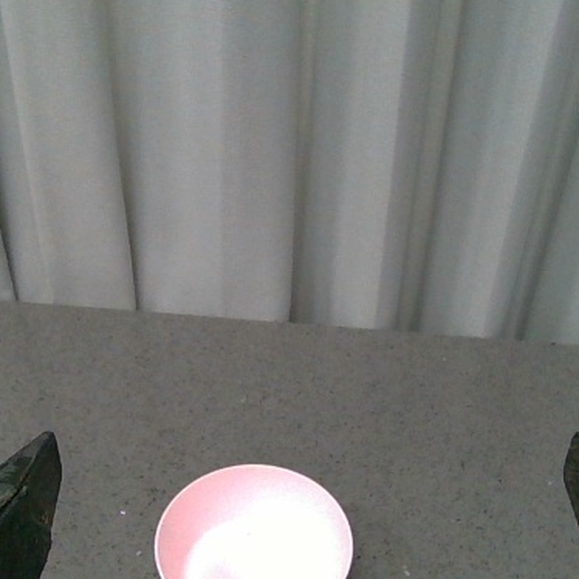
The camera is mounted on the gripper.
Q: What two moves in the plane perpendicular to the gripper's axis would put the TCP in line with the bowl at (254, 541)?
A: 6 mm to the left, 284 mm down.
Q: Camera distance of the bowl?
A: 428 mm.
